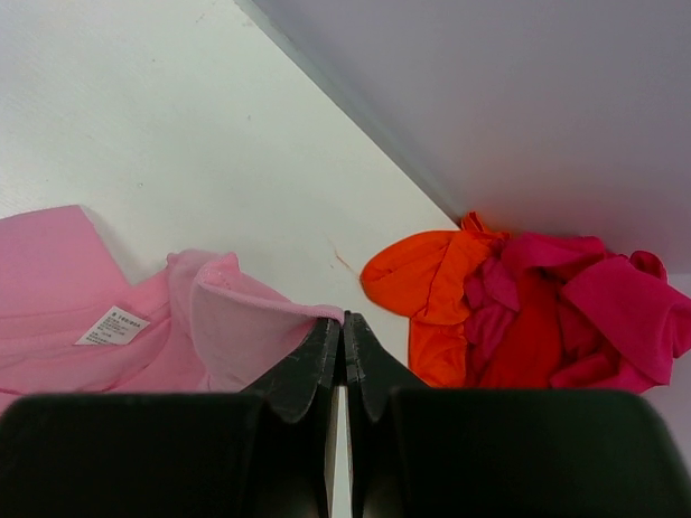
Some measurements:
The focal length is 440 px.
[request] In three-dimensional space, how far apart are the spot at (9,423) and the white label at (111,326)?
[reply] Roughly 329 mm.
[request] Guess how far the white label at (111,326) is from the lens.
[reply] 322 mm from the camera.
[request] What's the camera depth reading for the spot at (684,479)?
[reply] Estimated at 29 mm.
